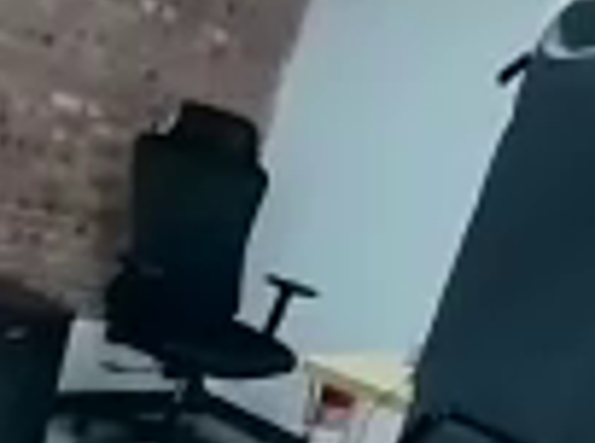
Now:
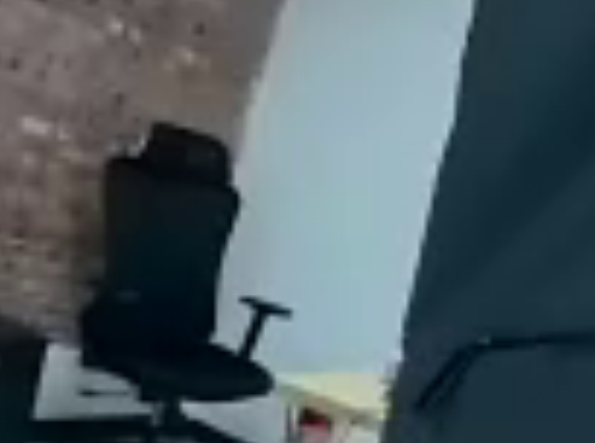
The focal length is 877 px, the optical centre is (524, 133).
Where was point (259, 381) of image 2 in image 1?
[282, 360]
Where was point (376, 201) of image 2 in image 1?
[402, 184]
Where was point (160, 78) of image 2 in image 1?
[191, 56]
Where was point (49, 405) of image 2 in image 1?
[73, 378]
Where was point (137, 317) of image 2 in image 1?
[162, 293]
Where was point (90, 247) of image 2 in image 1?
[118, 223]
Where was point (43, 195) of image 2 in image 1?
[73, 170]
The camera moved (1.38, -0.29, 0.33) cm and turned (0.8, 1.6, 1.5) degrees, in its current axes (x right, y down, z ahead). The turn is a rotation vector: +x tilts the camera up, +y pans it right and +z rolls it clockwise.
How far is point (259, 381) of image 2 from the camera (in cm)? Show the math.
Match in image 1: (282, 360)
Lens distortion: too large to triangulate
Depth ≈ 257.5 cm
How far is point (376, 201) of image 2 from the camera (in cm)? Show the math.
Match in image 1: (402, 184)
Lens distortion: small
Corrected for the turn = (402, 184) rotated by (-0.8, -1.6, -1.5) degrees = (378, 200)
Shift in x = 378 − 376 = 2 px, too small to triangulate
Depth ≈ 329.1 cm
